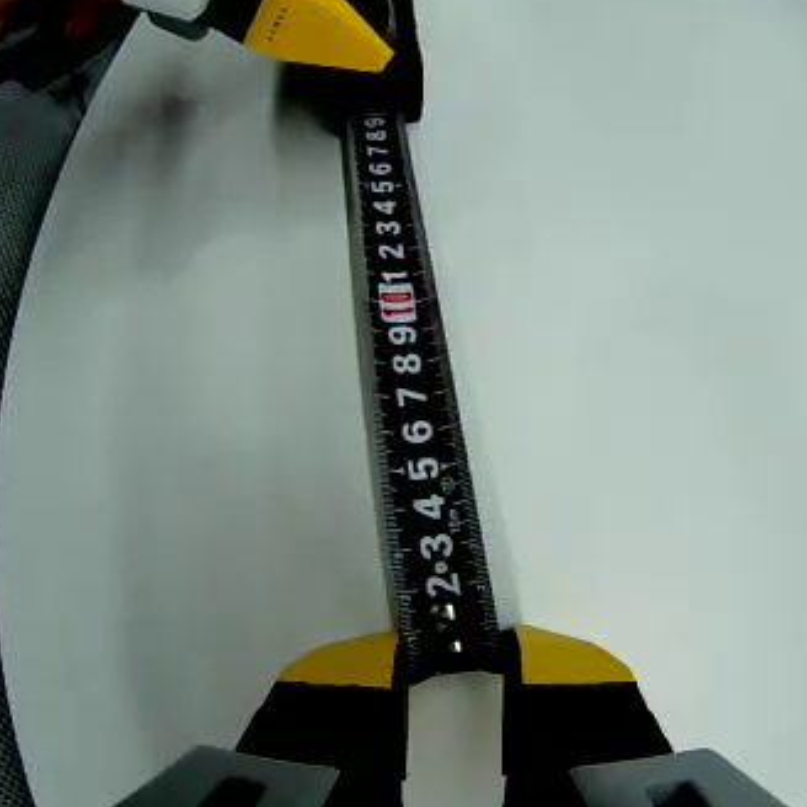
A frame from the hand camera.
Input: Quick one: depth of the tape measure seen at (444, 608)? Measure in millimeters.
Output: 108
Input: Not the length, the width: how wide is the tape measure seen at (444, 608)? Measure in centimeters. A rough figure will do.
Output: 2
